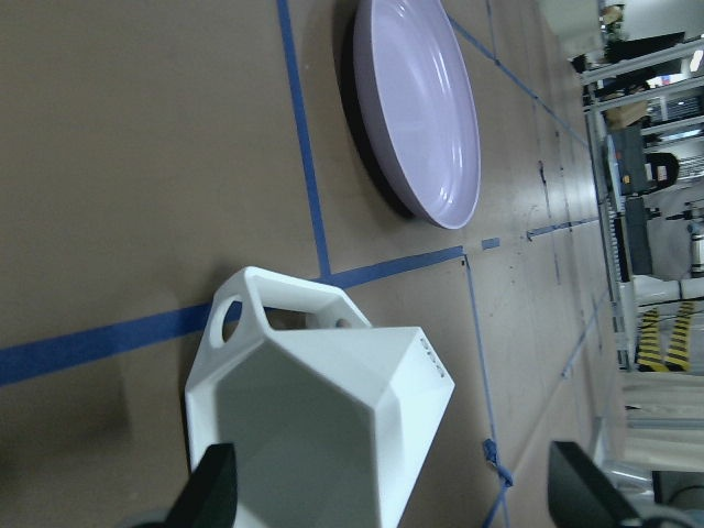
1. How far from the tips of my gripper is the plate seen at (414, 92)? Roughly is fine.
That's about 0.31 m.
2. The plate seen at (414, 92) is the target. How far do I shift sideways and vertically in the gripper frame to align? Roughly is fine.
You'd move 0.03 m right and 0.17 m up.
